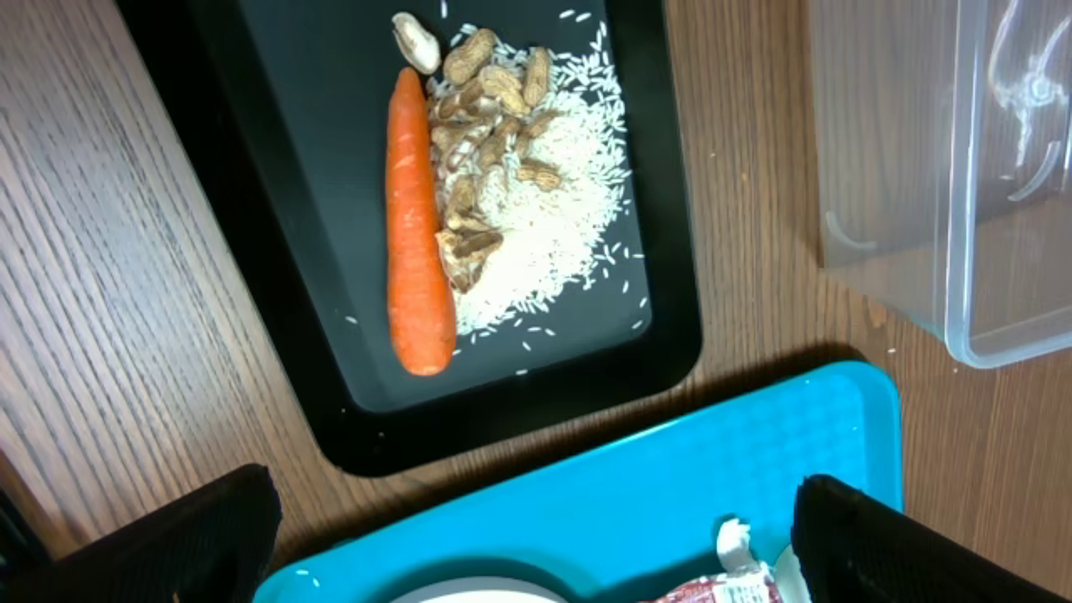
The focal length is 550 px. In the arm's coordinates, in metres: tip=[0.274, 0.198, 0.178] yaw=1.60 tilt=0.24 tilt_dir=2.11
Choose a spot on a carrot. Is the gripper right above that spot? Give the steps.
Carrot: at (419, 290)
Spot straight below the gripper: (462, 264)
Gap right in the image ≈ -0.018 m
Gap up in the image ≈ -0.011 m
Image right, in the arm's axes = (cos(yaw), sin(yaw)) = (cos(1.60), sin(1.60)) = (-0.029, 1.000)
Image up, in the arm's axes = (-sin(yaw), cos(yaw)) = (-1.000, -0.029)
Move = gap right × image right + gap up × image up = -0.018 × (-0.029, 1.000) + (-0.011) × (-1.000, -0.029) = (0.012, -0.018) m
New position = tip + move = (0.274, 0.198) + (0.012, -0.018) = (0.286, 0.180) m
Distance to move = √(0.012² + (-0.018)²) = 0.022 m
Lined up (within 0.02 m)? 0.022 ≥ 0.02, so no
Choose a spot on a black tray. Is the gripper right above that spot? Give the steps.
Black tray: at (273, 69)
Spot straight below the gripper: (462, 264)
Gap right in the image ≈ -0.073 m
Gap up in the image ≈ 0.079 m
Image right, in the arm's axes = (cos(yaw), sin(yaw)) = (cos(1.60), sin(1.60)) = (-0.029, 1.000)
Image up, in the arm's axes = (-sin(yaw), cos(yaw)) = (-1.000, -0.029)
Move = gap right × image right + gap up × image up = -0.073 × (-0.029, 1.000) + 0.079 × (-1.000, -0.029) = (-0.077, -0.075) m
New position = tip + move = (0.274, 0.198) + (-0.077, -0.075) = (0.197, 0.123) m
Distance to move = √((-0.077)² + (-0.075)²) = 0.107 m
Lined up (within 0.02 m)? 0.107 ≥ 0.02, so no
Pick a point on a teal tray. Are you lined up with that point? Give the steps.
Teal tray: at (593, 528)
Spot straight below the gripper: (462, 264)
Gap right in the image ≈ 0.079 m
Gap up in the image ≈ -0.186 m
Image right, in the arm's axes = (cos(yaw), sin(yaw)) = (cos(1.60), sin(1.60)) = (-0.029, 1.000)
Image up, in the arm's axes = (-sin(yaw), cos(yaw)) = (-1.000, -0.029)
Move = gap right × image right + gap up × image up = 0.079 × (-0.029, 1.000) + (-0.186) × (-1.000, -0.029) = (0.184, 0.084) m
New position = tip + move = (0.274, 0.198) + (0.184, 0.084) = (0.458, 0.282) m
Distance to move = √(0.184² + 0.084²) = 0.202 m
Lined up (within 0.02 m)? 0.202 ≥ 0.02, so no
